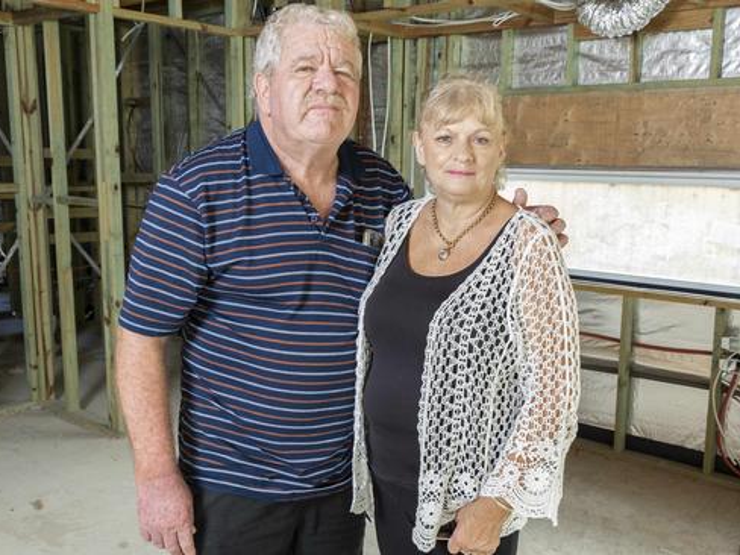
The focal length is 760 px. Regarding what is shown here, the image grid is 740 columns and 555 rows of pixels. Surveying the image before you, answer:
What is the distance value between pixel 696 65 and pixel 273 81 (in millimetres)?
2592

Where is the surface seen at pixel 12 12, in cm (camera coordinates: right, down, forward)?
(-171, -127, 366)

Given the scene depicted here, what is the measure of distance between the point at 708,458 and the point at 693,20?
194 centimetres

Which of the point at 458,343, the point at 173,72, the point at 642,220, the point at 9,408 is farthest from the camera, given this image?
the point at 173,72

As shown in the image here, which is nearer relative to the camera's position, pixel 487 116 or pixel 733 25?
pixel 487 116

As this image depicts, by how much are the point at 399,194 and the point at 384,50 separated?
2.96 m

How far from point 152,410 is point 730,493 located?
9.27ft

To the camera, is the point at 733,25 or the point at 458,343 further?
the point at 733,25

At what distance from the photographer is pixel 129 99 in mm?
5922

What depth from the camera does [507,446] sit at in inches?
49.8

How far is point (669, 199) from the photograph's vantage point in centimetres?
330

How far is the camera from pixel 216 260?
4.22 ft

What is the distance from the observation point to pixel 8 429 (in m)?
3.84

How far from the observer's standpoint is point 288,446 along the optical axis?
1.40 meters

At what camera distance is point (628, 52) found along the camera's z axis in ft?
11.3

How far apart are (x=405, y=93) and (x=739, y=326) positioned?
2.08 meters

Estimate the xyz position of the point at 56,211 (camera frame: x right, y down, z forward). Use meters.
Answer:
(-1.57, -0.33, 3.83)

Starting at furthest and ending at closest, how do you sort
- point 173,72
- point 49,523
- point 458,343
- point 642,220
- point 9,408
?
1. point 173,72
2. point 9,408
3. point 642,220
4. point 49,523
5. point 458,343

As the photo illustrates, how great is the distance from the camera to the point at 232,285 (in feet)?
4.33

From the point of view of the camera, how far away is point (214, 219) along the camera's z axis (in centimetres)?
128

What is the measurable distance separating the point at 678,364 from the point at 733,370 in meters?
0.25

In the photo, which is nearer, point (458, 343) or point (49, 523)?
point (458, 343)

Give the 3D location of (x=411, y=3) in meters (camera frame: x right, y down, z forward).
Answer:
(0.22, -1.43, 3.94)
